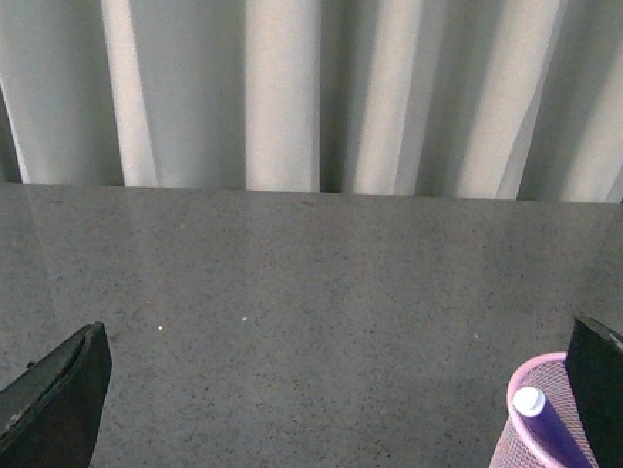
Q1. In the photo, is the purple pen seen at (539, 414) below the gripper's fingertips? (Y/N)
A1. Y

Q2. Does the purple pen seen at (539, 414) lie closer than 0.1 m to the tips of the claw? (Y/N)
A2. N

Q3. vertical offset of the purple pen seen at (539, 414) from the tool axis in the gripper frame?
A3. 0.141 m down

